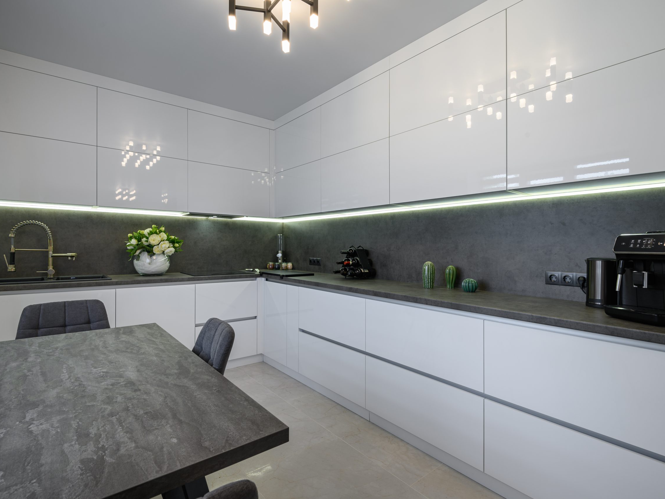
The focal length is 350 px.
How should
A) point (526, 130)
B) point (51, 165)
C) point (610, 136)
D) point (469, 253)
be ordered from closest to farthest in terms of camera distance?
point (610, 136), point (526, 130), point (469, 253), point (51, 165)

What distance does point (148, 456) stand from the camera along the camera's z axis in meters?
0.72

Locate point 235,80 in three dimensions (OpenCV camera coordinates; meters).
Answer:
(-0.85, -1.49, 3.14)

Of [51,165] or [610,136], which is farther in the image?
[51,165]

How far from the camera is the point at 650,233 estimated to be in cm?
132

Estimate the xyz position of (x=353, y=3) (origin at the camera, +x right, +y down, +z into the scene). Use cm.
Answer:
(13, -147, 211)

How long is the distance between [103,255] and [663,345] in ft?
13.1

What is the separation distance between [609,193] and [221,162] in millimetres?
3369

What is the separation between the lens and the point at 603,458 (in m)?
1.32

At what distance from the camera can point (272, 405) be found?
2.72 metres

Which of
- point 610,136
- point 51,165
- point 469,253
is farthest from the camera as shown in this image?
point 51,165

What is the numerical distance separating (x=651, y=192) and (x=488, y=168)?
77 centimetres

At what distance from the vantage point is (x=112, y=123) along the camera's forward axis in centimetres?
319

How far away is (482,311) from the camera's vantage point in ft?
5.68

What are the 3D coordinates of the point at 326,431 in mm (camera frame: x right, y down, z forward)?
(-33, 1203, 2348)

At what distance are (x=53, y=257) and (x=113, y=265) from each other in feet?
1.50

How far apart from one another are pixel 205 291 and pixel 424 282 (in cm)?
203

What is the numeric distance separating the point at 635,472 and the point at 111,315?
10.8 feet

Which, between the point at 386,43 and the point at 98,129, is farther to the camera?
the point at 98,129

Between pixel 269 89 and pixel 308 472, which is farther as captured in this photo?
pixel 269 89

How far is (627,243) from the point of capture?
1.36m

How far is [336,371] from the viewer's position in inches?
107

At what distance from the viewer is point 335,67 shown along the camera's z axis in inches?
114
